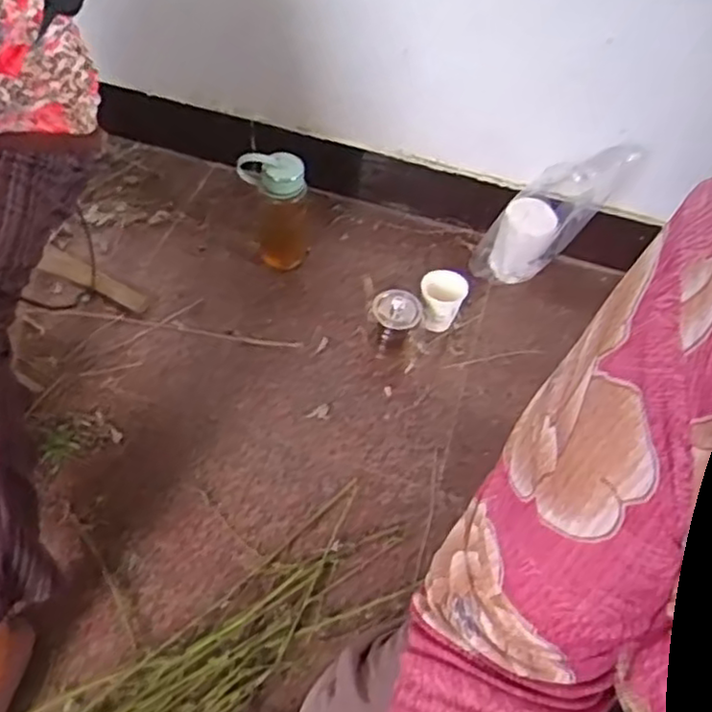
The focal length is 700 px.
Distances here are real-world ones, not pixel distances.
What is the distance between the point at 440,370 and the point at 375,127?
0.464 m

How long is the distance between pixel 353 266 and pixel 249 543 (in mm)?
524

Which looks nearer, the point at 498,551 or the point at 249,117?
the point at 498,551

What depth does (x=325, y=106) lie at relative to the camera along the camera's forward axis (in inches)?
47.33

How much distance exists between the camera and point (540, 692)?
33.1 centimetres

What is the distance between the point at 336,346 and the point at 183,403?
25.3 cm

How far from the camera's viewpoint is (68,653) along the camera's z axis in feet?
2.728

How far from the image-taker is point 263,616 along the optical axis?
84.8cm

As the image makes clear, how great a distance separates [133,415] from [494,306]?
0.618 m

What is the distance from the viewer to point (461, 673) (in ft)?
1.087

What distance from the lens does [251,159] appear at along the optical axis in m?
1.078

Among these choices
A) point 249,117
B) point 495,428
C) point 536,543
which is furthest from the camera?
point 249,117

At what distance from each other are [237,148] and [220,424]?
63.6 cm

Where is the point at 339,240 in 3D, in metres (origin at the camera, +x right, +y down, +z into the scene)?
(-0.031, -0.211, 1.270)

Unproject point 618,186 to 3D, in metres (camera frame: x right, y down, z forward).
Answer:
(0.404, -0.261, 1.074)

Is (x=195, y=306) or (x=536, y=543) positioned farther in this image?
(x=195, y=306)

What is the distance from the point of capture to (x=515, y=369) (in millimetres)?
1129

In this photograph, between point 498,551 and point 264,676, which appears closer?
point 498,551

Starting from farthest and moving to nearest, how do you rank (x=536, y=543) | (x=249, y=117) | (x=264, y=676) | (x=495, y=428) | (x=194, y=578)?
(x=249, y=117), (x=495, y=428), (x=194, y=578), (x=264, y=676), (x=536, y=543)

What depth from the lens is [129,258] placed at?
4.028 ft

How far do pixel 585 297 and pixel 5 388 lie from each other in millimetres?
936

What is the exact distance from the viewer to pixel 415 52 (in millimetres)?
1110

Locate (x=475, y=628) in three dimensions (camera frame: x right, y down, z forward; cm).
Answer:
(5.8, 13.2, 33.9)
